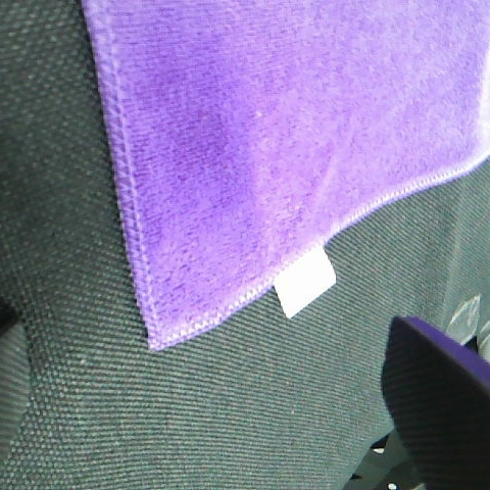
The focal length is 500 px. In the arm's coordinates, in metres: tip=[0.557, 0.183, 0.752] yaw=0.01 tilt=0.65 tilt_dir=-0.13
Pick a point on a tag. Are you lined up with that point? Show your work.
Tag: pixel (305, 283)
Where the gripper would land if it went straight down: (144, 301)
Gap right in the picture ≈ 0.074 m
Gap up in the picture ≈ -0.023 m, after correcting for the viewing angle (in raw pixels, the point is above the landing spot)
Picture right, in the arm's axes = (cos(yaw), sin(yaw)) = (cos(0.01), sin(0.01)) = (1.000, 0.010)
Picture up, in the arm's axes = (-sin(yaw), cos(yaw)) = (-0.010, 1.000)
Move = gap right × picture right + gap up × picture up = 0.074 × (1.000, 0.010) + (-0.023) × (-0.010, 1.000) = (0.074, -0.022) m
Target = tip + move = (0.557, 0.183) + (0.074, -0.022) = (0.631, 0.161) m
Distance to move = √(0.074² + (-0.022)²) = 0.077 m
Lined up (within 0.02 m)? 0.077 ≥ 0.02, so no
